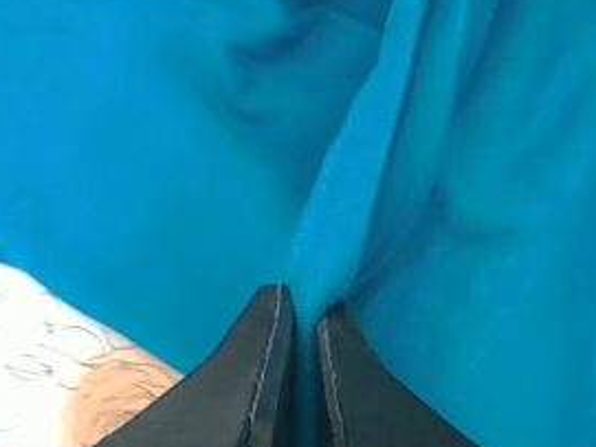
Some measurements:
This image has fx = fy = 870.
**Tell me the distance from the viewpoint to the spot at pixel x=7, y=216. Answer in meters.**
0.223 meters

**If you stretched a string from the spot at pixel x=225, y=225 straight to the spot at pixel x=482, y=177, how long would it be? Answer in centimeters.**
6.1 centimeters

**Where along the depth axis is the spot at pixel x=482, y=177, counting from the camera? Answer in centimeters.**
18.5 centimeters

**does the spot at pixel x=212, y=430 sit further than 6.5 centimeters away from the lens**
yes

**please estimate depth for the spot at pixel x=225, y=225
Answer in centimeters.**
20.5 centimeters

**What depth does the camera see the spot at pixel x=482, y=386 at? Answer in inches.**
7.0 inches

